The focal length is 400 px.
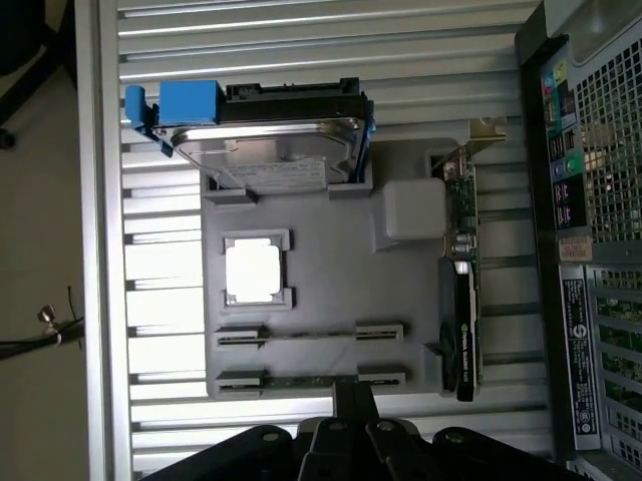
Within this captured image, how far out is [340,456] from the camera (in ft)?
0.293

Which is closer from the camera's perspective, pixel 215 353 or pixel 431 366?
pixel 431 366

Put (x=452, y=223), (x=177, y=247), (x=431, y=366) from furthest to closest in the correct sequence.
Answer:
(x=177, y=247) > (x=431, y=366) > (x=452, y=223)

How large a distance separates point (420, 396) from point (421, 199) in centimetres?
20.5

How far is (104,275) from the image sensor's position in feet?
1.131

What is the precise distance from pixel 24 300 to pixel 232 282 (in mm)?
1355

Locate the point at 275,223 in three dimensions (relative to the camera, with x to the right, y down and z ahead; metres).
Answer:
(-0.037, -0.018, 0.326)

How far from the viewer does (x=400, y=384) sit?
0.296m

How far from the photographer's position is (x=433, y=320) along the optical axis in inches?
12.49

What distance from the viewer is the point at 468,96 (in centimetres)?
33.8

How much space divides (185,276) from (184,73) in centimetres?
17.9

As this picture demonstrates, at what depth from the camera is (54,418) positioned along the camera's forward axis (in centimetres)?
126.8

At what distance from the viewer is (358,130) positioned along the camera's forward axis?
0.636 feet

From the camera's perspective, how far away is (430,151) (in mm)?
288

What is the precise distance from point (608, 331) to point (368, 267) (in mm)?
180

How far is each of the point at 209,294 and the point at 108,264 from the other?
0.097 metres

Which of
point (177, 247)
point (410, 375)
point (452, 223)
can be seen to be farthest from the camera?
point (177, 247)

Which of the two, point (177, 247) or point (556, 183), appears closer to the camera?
point (556, 183)

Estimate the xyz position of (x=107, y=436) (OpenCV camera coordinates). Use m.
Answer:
(-0.182, 0.164, 0.334)

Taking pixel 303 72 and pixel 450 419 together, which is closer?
pixel 450 419

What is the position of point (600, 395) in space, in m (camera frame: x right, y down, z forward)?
(0.214, 0.115, 0.298)

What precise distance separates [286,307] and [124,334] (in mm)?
146

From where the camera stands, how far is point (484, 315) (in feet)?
1.078
